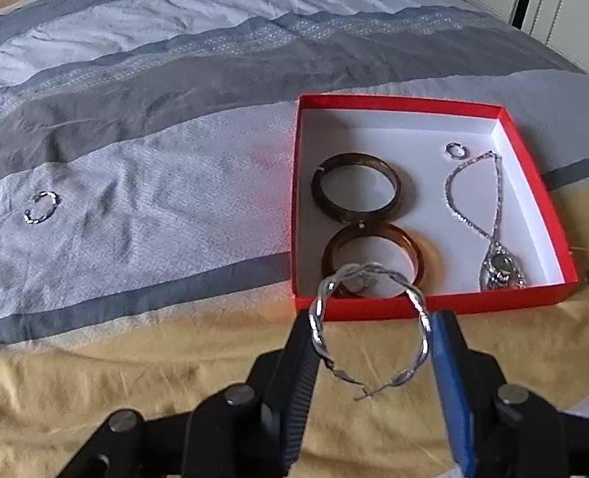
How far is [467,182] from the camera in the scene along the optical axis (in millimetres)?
334

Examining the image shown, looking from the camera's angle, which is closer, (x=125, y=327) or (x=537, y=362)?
(x=537, y=362)

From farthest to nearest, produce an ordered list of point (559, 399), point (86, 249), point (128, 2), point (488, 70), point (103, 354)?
point (128, 2) → point (488, 70) → point (86, 249) → point (103, 354) → point (559, 399)

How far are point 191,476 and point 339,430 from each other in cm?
17.8

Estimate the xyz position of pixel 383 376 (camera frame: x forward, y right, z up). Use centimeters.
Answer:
(23.1, 5.2, -8.6)

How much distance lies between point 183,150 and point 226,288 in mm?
163

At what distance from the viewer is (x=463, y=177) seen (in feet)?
1.11

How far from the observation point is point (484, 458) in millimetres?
61

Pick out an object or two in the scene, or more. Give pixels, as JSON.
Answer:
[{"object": "red box", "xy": [435, 301]}, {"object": "small silver ring", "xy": [41, 208]}, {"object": "twisted silver bangle", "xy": [370, 331]}, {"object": "silver necklace", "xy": [480, 201]}]

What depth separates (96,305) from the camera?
0.27 meters

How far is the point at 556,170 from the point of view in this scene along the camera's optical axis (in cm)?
33.2

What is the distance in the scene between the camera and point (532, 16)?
1.14 m

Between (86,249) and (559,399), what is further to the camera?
(86,249)

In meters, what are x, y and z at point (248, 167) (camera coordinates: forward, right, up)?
(0.352, -0.042, 0.063)

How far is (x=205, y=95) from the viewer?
1.404 feet

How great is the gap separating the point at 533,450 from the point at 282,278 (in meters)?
0.23

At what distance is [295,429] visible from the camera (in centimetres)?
8.0
